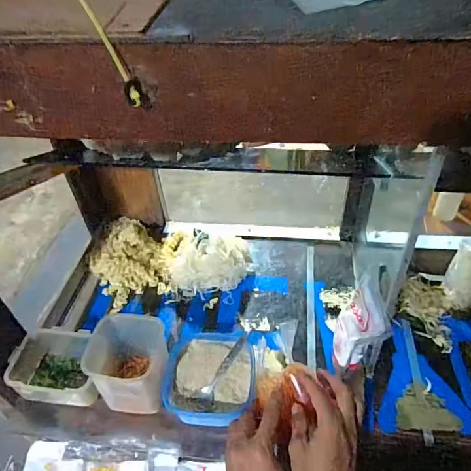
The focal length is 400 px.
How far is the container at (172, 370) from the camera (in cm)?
57.5
